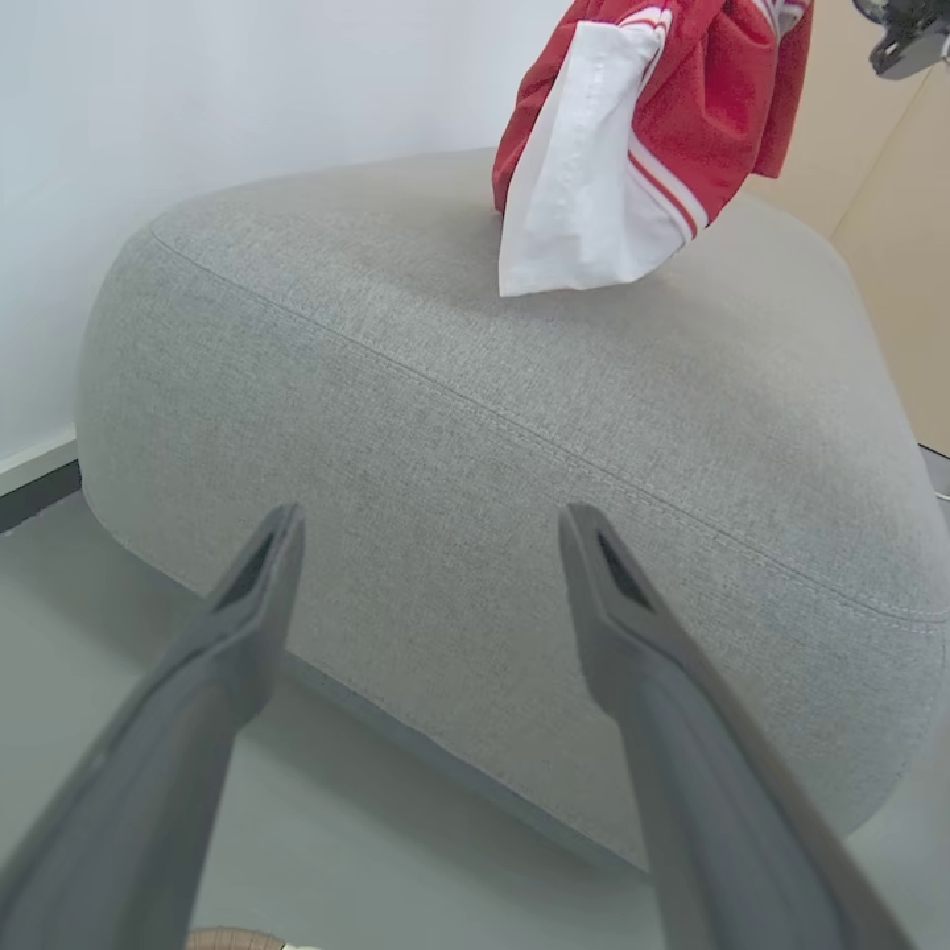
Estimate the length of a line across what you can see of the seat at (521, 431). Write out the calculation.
Real span ≈ 50.5 cm
Edges: (171, 208), (947, 702)
Span in pixels = √((947 - 171)² + (702 - 208)²) = 920 px
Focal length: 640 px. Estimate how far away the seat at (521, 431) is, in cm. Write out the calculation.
Depth = focal length × real span / span in pixels = 640 × 50.5 / 920 = 35.1 cm
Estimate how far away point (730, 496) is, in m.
0.312
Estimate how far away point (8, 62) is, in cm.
37.4
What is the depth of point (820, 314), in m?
0.531
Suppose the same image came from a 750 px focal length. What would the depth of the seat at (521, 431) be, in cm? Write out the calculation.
Depth = focal length × real span / span in pixels = 750 × 50.5 / 920 = 41.2 cm
